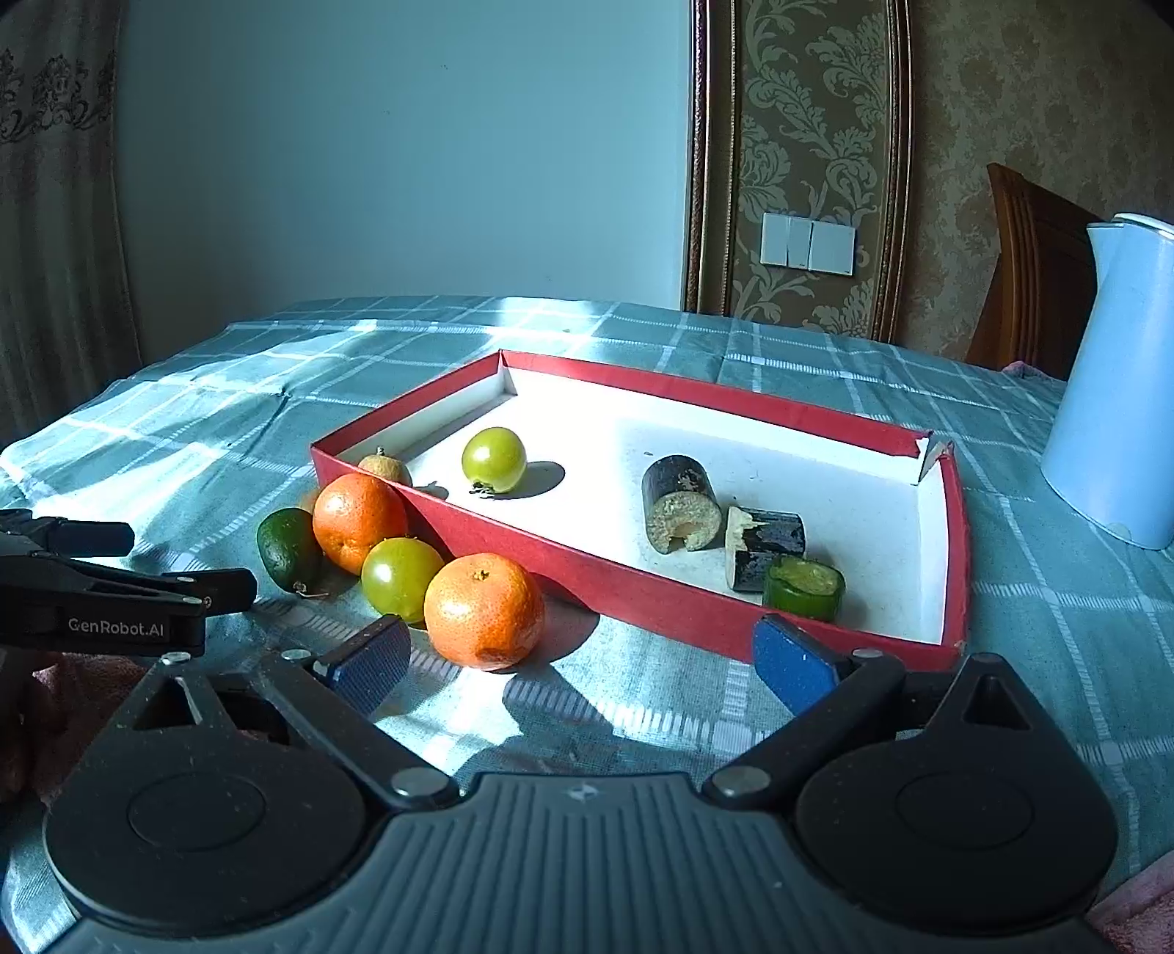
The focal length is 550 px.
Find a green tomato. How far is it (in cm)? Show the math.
Position in the image: (495, 455)
Endpoints: (461, 460), (526, 460)
Apparent size = 526 − 461 = 65 px
Physical size ≈ 3.4 cm
Distance = focal length × physical size / apparent size = 550 × 3.4 / 65 = 28.8 cm
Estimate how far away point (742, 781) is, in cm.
5.6
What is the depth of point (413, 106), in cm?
76.6
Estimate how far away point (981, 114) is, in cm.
67.6
